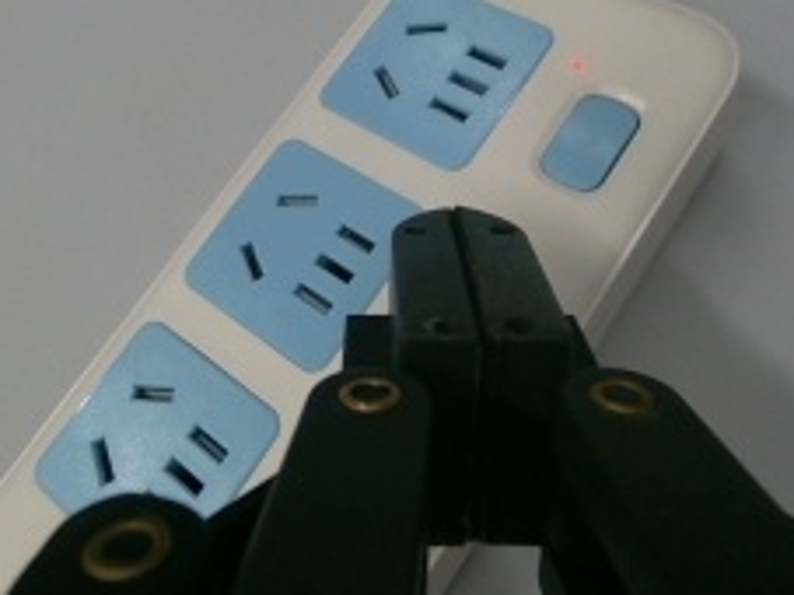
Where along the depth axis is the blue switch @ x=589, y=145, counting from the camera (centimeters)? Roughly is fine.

13

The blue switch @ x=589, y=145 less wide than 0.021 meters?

Yes

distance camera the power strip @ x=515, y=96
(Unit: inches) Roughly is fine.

5

